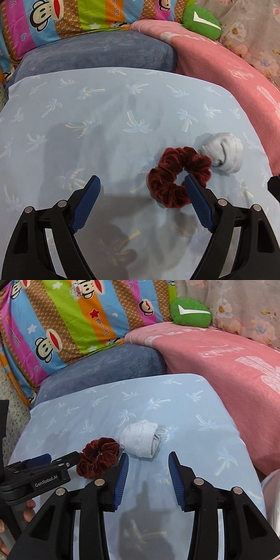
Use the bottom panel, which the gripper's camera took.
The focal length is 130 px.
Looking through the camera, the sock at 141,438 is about 0.19 m away.
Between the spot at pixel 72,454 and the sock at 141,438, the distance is 0.10 m.
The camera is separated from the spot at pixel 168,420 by 0.26 m.
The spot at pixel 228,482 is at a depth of 0.15 m.
